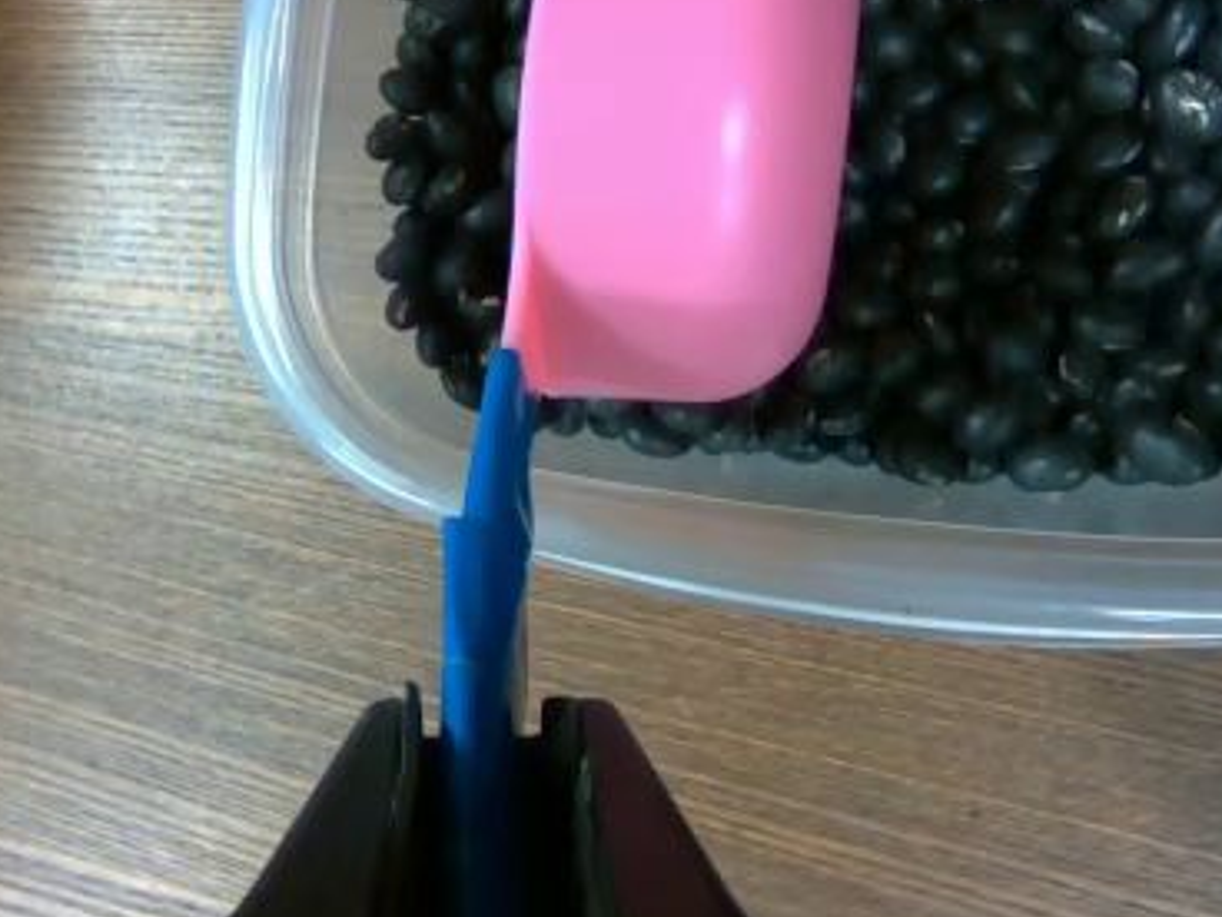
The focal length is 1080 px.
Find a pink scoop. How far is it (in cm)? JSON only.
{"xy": [695, 14], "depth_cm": 12.1}
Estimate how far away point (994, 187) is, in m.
0.16
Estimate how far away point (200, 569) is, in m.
0.23
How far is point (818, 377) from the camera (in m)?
0.16
